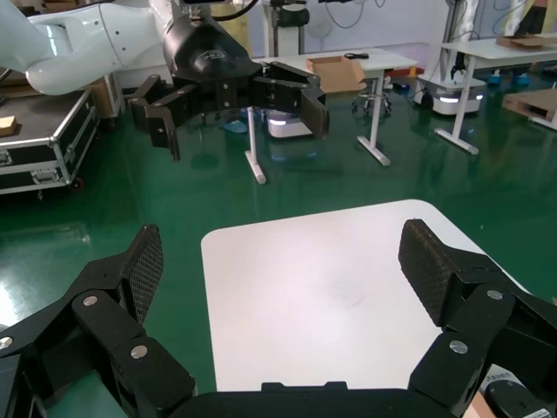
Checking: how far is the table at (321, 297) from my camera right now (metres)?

0.70 meters.

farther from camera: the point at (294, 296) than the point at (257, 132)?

Nope.

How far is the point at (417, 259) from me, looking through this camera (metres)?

0.14 meters.

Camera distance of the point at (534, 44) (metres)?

2.83 meters.

